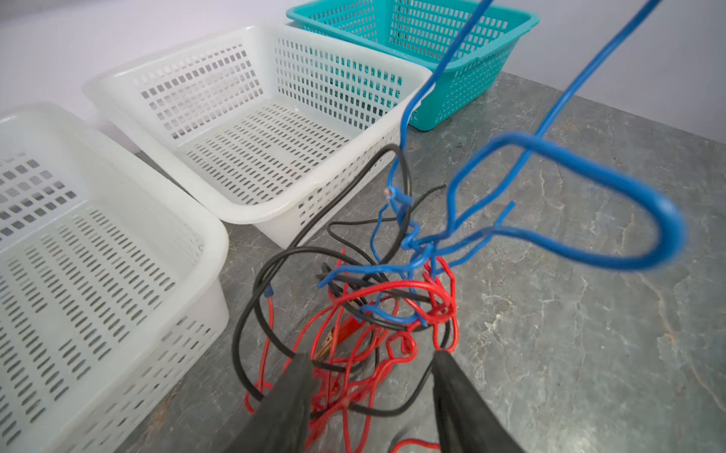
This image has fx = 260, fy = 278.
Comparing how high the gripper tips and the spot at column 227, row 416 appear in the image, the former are higher.
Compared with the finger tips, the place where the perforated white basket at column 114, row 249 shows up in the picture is higher.
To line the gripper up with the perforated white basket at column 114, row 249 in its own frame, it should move 273 millimeters to the left and 61 millimeters down.
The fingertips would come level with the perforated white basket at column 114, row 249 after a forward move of 178 millimeters.
